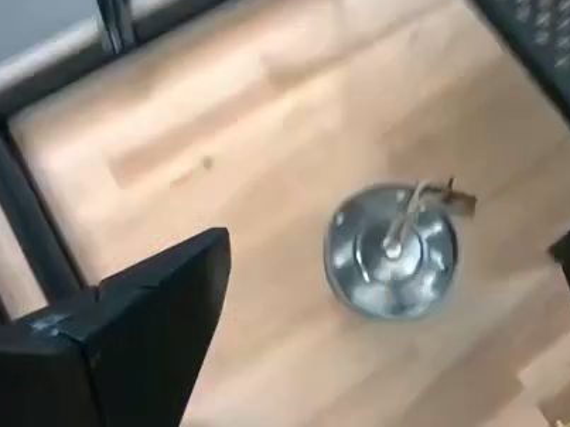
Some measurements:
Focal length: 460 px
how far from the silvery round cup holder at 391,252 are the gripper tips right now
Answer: I estimate 19.9 cm.
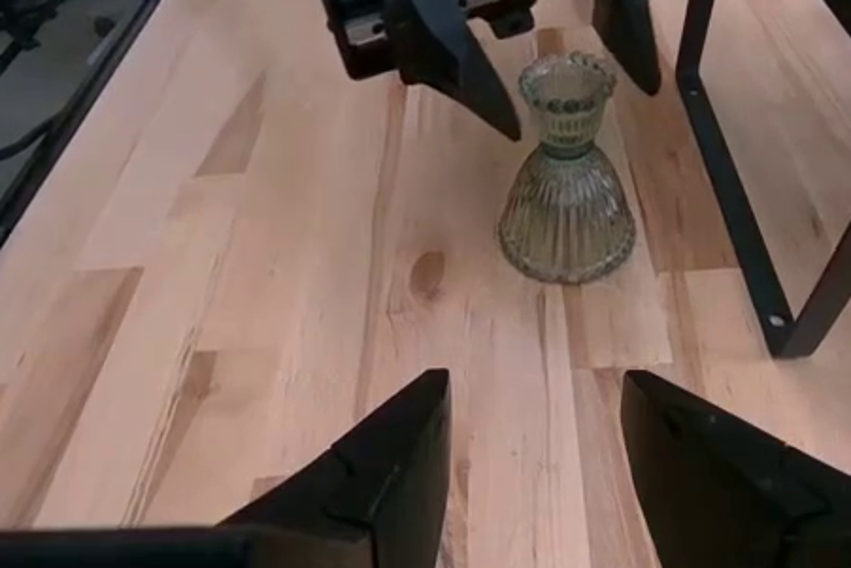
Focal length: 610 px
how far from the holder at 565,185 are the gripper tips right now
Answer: I estimate 17.9 cm.
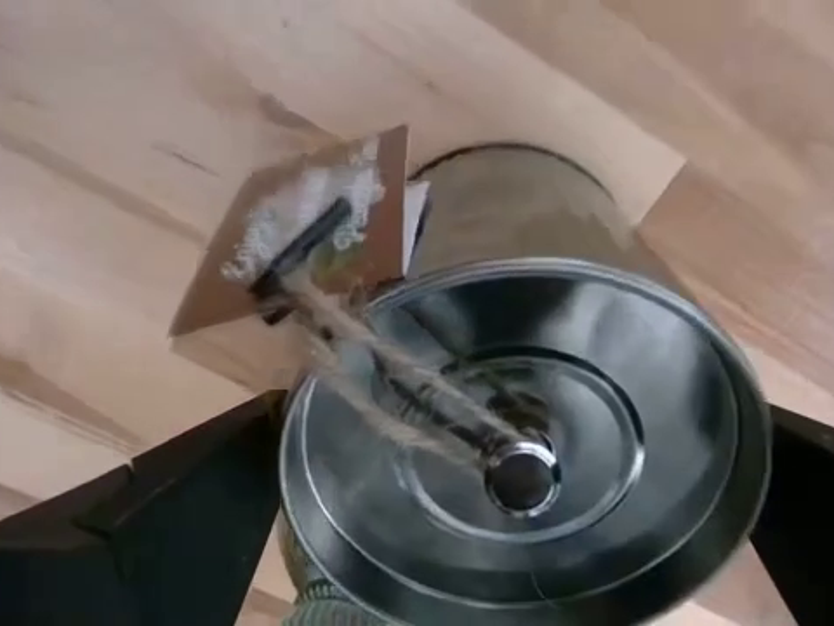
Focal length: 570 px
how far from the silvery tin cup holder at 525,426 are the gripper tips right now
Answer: I estimate 2.6 cm.
